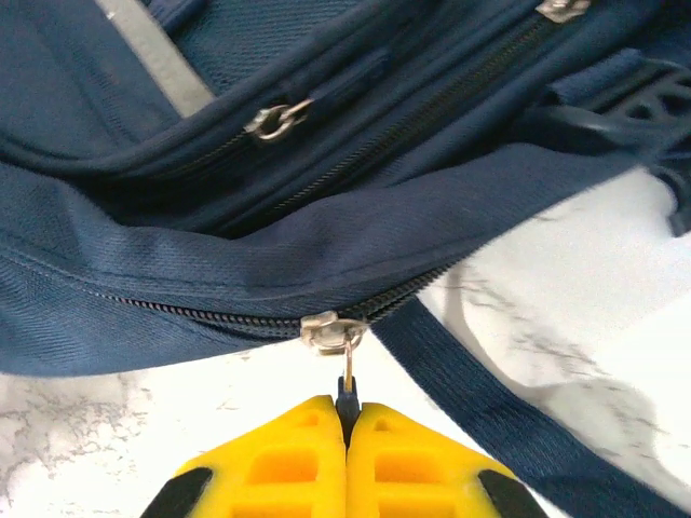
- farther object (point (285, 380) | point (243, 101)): Point (285, 380)
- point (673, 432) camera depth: 5.7 in
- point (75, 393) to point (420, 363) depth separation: 1.5 in
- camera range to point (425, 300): 6.9 in
